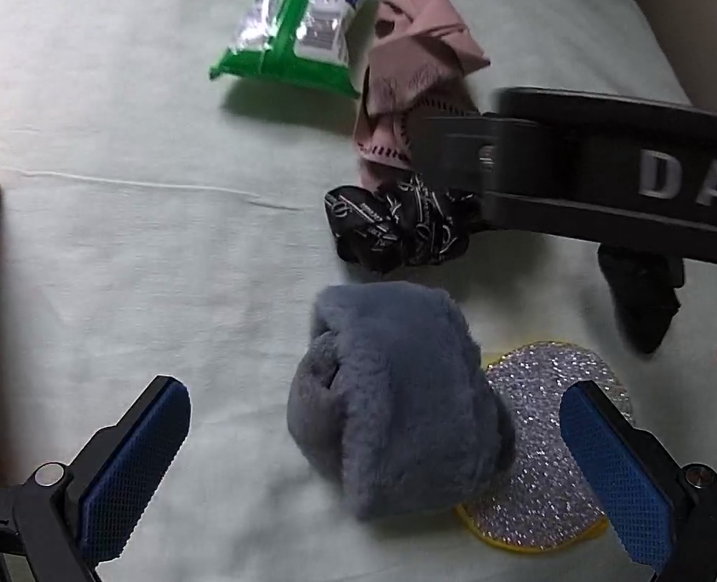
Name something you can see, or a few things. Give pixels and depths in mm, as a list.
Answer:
- crumpled dusty-pink cloth (420, 62): 174 mm
- black patterned cloth (399, 227): 178 mm
- green wipes pack (298, 23): 191 mm
- grey furry roll (399, 399): 122 mm

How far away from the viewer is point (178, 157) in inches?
7.78

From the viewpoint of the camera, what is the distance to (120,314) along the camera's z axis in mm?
179

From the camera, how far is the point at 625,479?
74mm

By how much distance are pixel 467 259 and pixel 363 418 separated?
0.119 m

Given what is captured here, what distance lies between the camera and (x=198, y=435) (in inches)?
6.96

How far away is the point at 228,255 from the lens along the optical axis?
0.194 m

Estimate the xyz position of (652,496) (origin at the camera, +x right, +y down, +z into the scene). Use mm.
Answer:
(54, 40, 63)

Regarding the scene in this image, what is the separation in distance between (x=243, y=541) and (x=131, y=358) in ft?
0.311

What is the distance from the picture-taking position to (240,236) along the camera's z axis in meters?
0.197

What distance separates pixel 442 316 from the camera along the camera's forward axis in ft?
0.473

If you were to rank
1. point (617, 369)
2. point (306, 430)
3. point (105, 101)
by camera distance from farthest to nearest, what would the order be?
point (617, 369), point (105, 101), point (306, 430)

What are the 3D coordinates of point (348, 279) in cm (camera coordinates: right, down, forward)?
(-0.5, -0.5, 20.3)

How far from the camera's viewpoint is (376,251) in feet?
0.599

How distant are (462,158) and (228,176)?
134 millimetres

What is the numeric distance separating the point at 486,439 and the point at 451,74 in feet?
0.506

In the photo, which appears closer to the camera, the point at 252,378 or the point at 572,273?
the point at 252,378

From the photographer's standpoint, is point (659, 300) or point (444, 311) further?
point (659, 300)
